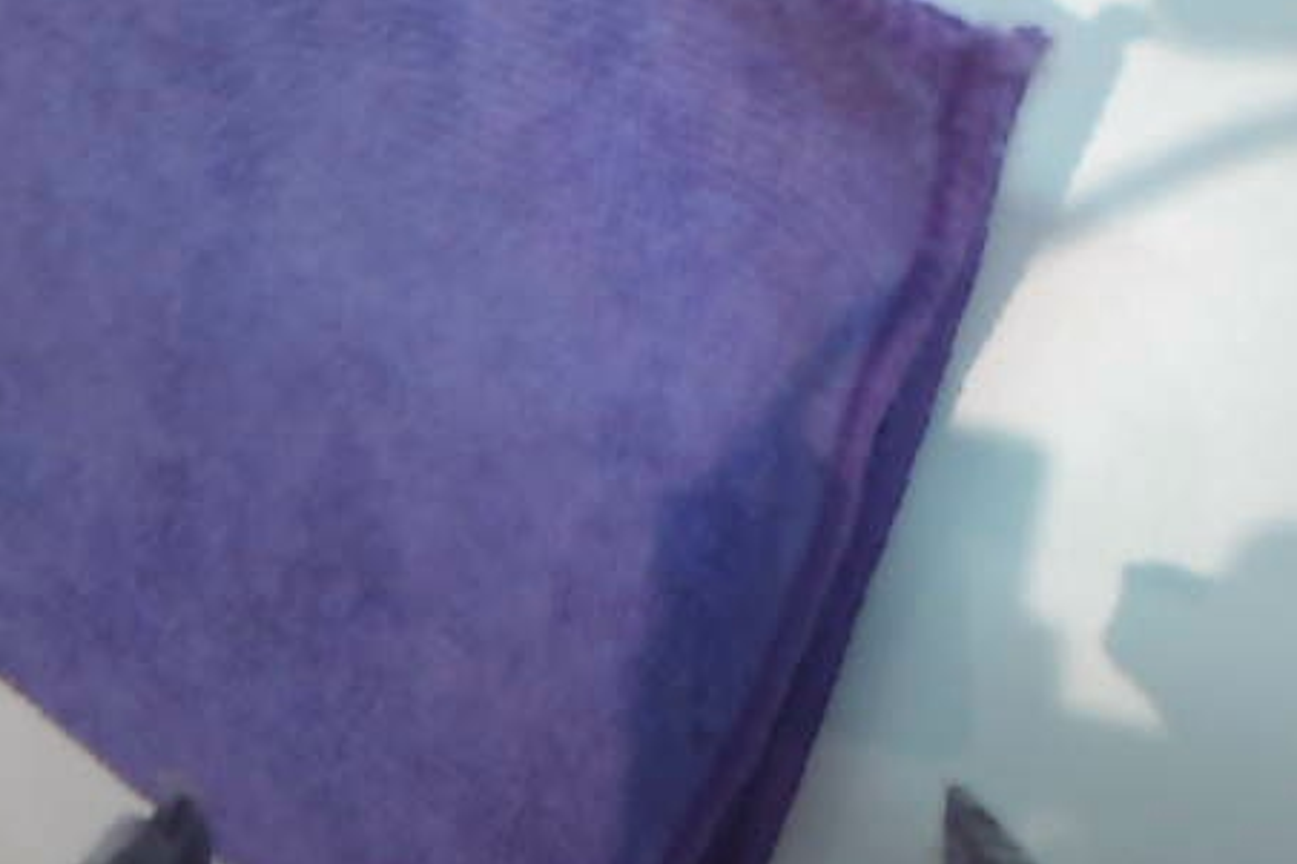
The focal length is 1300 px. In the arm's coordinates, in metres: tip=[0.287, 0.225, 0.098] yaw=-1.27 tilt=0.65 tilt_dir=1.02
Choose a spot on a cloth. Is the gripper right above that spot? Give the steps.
Cloth: pixel (377, 254)
Going straight down, the gripper lands at: (861, 590)
Offset right in the image ≈ -0.064 m
Offset up in the image ≈ 0.036 m
Image right, in the arm's axes = (cos(yaw), sin(yaw)) = (cos(-1.27), sin(-1.27)) = (0.296, -0.955)
Image up, in the arm's axes = (-sin(yaw), cos(yaw)) = (0.955, 0.296)
Move = offset right · image right + offset up · image up = -0.064 · (0.296, -0.955) + 0.036 · (0.955, 0.296) = (0.015, 0.072) m
Goal = tip + move = (0.287, 0.225) + (0.015, 0.072) = (0.302, 0.297) m
Distance to move = √(0.015² + 0.072²) = 0.074 m
Lined up (within 0.02 m)? 0.074 ≥ 0.02, so no
